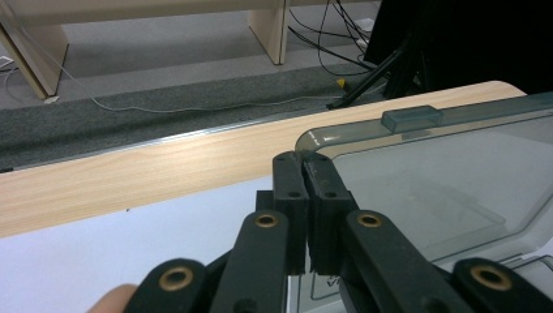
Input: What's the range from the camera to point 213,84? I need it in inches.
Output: Its depth is about 60.9 inches.
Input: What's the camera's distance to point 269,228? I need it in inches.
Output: Roughly 2.7 inches from the viewpoint.
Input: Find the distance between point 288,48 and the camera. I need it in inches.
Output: About 73.4 inches from the camera.
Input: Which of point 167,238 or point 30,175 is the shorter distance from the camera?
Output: I'd say point 167,238.
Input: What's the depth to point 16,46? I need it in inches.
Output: Its depth is about 47.1 inches.
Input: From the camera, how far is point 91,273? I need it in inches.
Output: Close to 8.6 inches.
